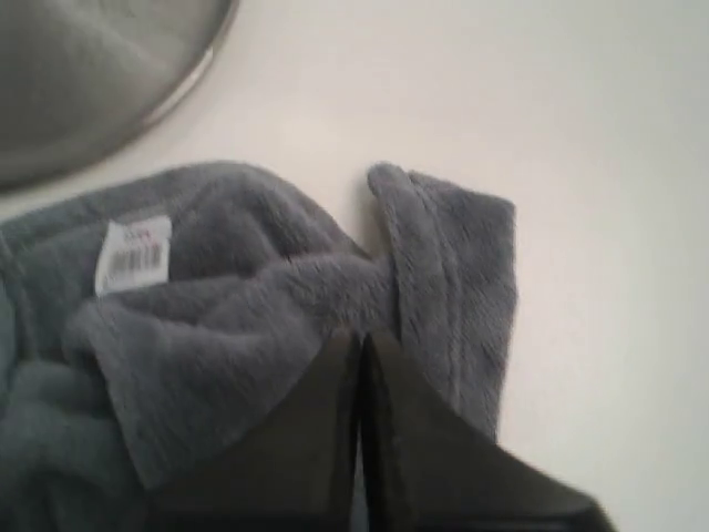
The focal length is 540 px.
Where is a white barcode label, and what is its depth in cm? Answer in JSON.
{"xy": [136, 255], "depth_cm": 24.1}
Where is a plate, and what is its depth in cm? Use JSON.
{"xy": [78, 78], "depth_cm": 28.9}
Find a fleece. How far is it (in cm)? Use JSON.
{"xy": [245, 300], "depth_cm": 21.7}
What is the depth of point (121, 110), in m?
0.282
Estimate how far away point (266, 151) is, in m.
0.278
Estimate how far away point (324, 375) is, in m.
0.093
